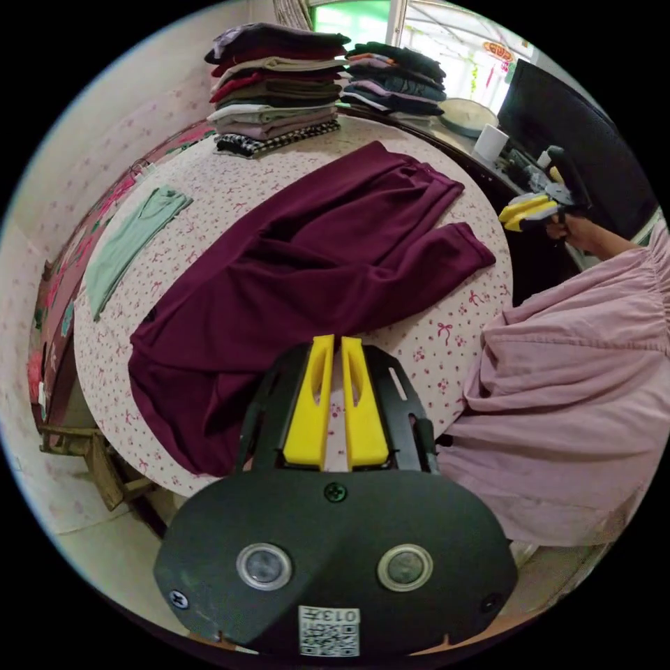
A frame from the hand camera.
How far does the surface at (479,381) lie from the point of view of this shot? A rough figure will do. approximately 21 cm
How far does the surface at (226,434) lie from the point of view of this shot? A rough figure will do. approximately 17 cm
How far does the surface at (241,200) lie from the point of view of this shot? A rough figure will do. approximately 29 cm
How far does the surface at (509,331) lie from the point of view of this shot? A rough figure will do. approximately 18 cm
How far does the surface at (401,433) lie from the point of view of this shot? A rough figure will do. approximately 7 cm
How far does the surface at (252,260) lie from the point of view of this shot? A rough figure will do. approximately 23 cm
